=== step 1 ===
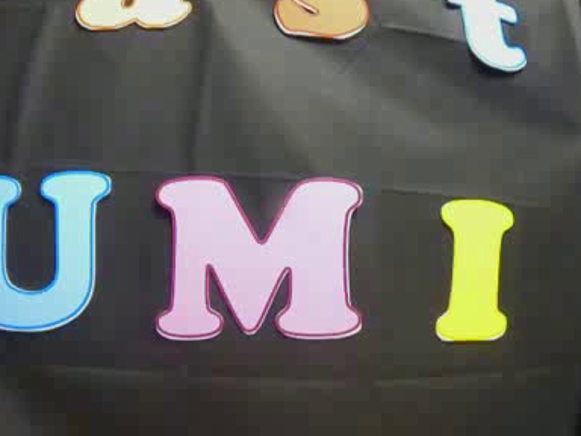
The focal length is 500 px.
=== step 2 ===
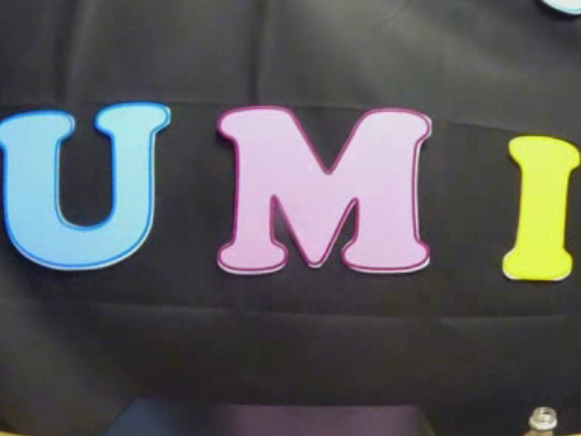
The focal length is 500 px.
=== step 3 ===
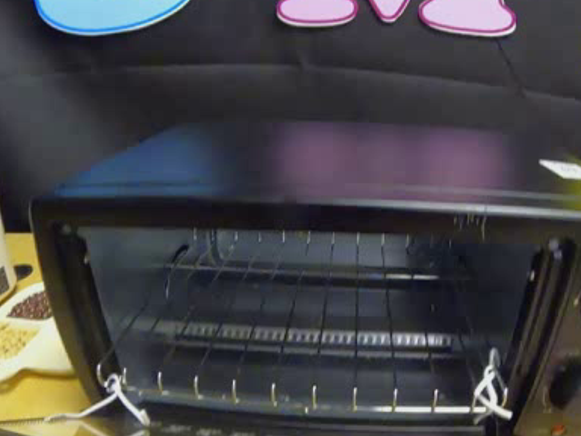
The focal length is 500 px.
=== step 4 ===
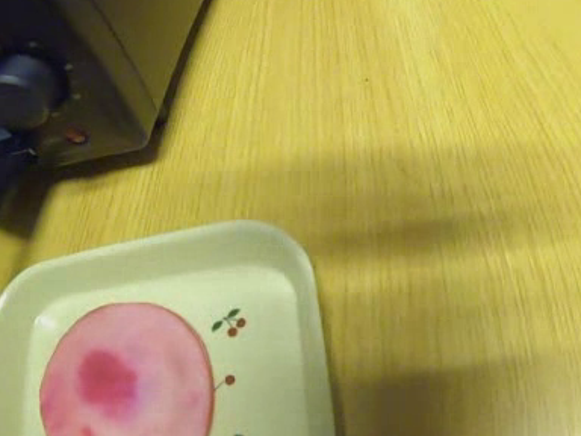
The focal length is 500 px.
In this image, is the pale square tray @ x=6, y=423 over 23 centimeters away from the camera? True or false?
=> false
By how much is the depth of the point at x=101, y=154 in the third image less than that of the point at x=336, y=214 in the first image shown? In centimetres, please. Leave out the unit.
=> 15.1
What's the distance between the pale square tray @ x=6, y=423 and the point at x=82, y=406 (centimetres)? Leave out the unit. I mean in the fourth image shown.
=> 4.0
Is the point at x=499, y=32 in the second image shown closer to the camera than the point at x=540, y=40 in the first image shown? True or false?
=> true
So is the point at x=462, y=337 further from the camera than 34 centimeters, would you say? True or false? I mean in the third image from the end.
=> true
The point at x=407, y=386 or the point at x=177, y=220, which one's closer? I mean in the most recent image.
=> point at x=407, y=386
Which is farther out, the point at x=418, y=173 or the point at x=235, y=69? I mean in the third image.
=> point at x=235, y=69
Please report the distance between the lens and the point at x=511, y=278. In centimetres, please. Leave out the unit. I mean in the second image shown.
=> 86.0
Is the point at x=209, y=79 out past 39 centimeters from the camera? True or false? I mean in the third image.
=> true
